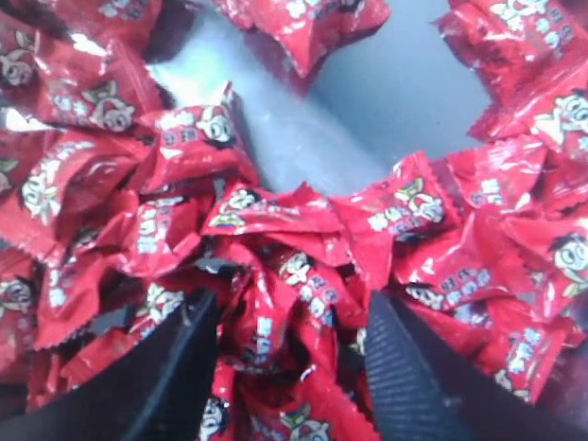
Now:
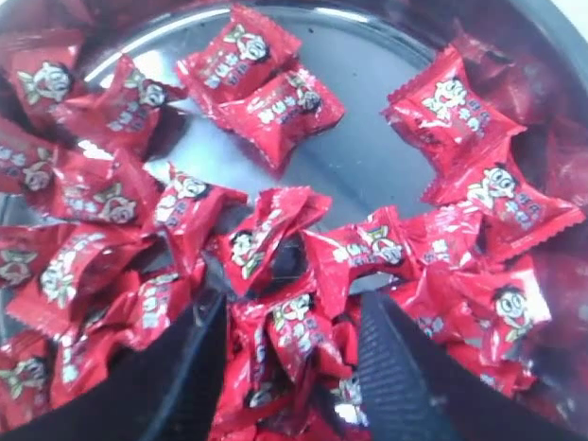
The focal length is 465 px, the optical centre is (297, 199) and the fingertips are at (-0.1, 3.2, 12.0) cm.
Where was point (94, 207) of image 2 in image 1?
[83, 108]
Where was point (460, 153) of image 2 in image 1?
[530, 76]
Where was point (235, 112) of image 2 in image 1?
[258, 1]
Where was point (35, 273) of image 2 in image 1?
[16, 184]
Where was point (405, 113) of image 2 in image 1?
[467, 20]
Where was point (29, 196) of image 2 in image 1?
[8, 91]
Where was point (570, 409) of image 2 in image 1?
out of view
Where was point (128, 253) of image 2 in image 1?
[123, 166]
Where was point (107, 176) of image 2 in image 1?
[99, 72]
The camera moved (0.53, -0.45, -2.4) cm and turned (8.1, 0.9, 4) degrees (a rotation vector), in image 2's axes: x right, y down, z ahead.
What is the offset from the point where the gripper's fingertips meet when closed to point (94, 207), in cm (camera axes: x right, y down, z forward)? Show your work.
In image 1: (83, 108)
Lens distortion: small
With the camera's turn undone = (83, 108) rotated by (-8.1, -0.9, -4) degrees = (74, 190)
Parallax in x = 74 - 94 = -20 px
Pixels from centre = 74 - 297 = -223 px
Depth = (focal length · move right - pixels from centre · move ahead) / parallax = (465 · 0.53 - (-223) · (-2.4)) / (-20) = (246.45 - 535.2) / (-20) = -288.75 / (-20) = 14.4 cm
Right of the camera = (x - centre x) · depth / focal length = (94 - 297) · 14.4 / 465 = -6.3 cm
Down from the camera = (y - centre y) · depth / focal length = (207 - 199) · 14.4 / 465 = 0.2 cm
From the fingertips = (right, down, depth) - fingertips = (-6.3, 0.2, 14.4) - (-0.1, 3.2, 12.0) = (-6.2, -3.0, 2.4) cm
Would closing now pinch that exact spot? no
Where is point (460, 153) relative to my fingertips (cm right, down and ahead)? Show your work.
In image 1: (530, 76)
Lens distortion: small
With the camera's turn undone = (530, 76) rotated by (-8.1, -0.9, -4) degrees = (508, 130)
Parallax in x = 508 - 460 = 48 px
Pixels from centre = 508 - 297 = 211 px
Depth = (focal length · move right - pixels from centre · move ahead) / parallax = (465 · 0.53 - 211 · (-2.4)) / 48 = (246.45 - (-506.4)) / 48 = 752.85 / 48 = 15.7 cm
Right of the camera = (x - centre x) · depth / focal length = (460 - 297) · 15.7 / 465 = 5.5 cm
Down from the camera = (y - centre y) · depth / focal length = (153 - 199) · 15.7 / 465 = -1.6 cm
From the fingertips = (right, down, depth) - fingertips = (5.5, -1.6, 15.7) - (-0.1, 3.2, 12.0) = (5.6, -4.8, 3.7) cm
Would closing now pinch that exact spot? no
